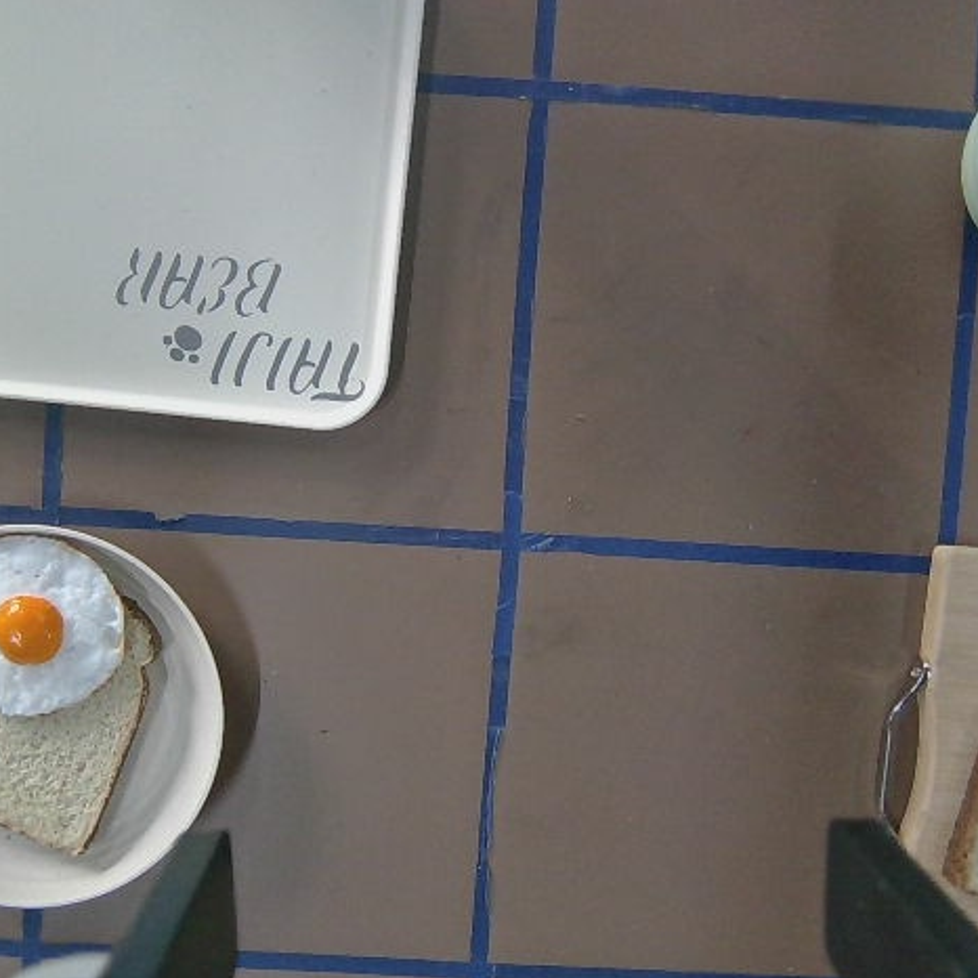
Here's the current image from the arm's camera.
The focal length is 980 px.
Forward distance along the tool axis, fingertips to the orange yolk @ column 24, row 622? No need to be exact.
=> Roughly 0.32 m.
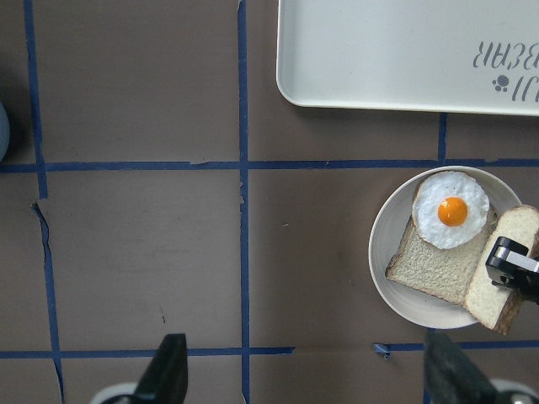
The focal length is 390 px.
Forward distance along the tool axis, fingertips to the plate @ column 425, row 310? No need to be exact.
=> Roughly 0.31 m.
